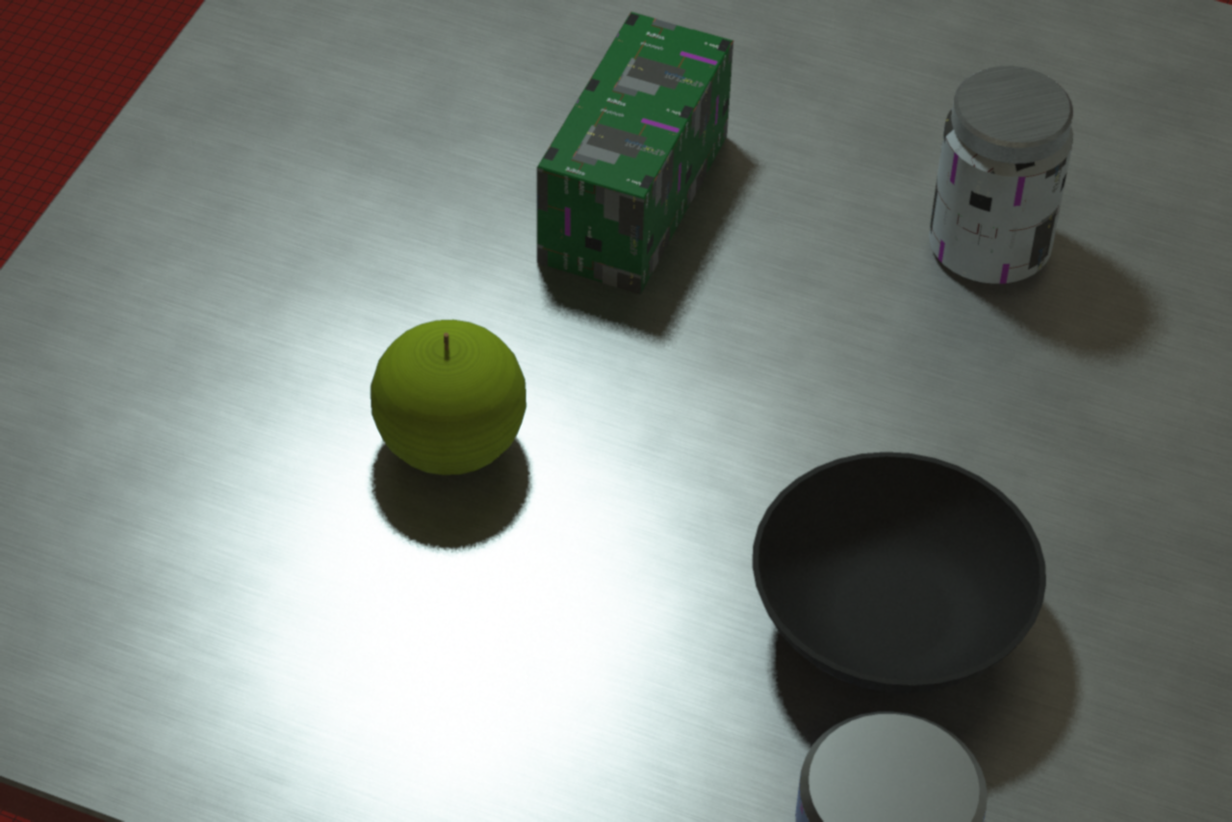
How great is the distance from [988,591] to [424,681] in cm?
27.7

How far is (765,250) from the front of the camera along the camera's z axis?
1538mm

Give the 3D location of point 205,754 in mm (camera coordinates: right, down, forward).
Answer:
(-192, 160, 1317)

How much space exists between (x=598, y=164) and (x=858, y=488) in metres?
0.23

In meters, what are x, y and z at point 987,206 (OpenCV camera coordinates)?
(0.194, -0.107, 1.475)

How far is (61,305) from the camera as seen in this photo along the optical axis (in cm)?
150.1

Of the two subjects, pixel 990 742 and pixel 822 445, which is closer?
pixel 990 742

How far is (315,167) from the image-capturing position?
1573mm

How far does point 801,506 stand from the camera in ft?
4.54

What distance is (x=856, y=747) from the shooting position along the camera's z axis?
1284 millimetres

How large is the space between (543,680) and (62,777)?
0.23 m

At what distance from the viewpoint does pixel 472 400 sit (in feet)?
4.53

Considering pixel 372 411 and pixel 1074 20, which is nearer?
pixel 372 411

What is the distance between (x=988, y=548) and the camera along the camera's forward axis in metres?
1.38

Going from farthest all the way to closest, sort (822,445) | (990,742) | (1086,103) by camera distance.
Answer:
(1086,103), (822,445), (990,742)

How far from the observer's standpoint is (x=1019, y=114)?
1.46 meters

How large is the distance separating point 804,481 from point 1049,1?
0.44m
